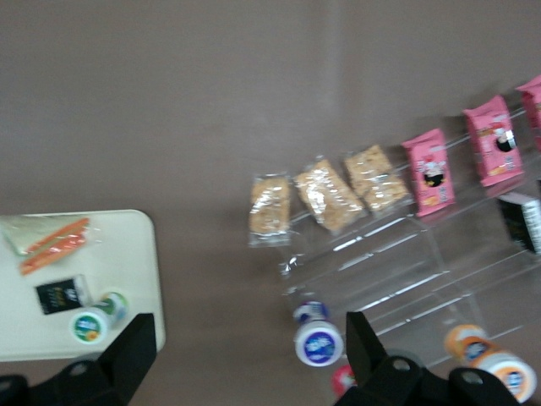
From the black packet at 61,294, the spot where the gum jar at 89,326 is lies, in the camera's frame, 7.7 centimetres right, 3.5 centimetres down and 5.1 centimetres back.
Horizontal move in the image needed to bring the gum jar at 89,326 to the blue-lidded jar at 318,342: right.
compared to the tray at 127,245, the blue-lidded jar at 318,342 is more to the right in this shot.
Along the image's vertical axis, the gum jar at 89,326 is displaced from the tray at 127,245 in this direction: down.
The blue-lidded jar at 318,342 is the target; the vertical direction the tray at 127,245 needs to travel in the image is down.
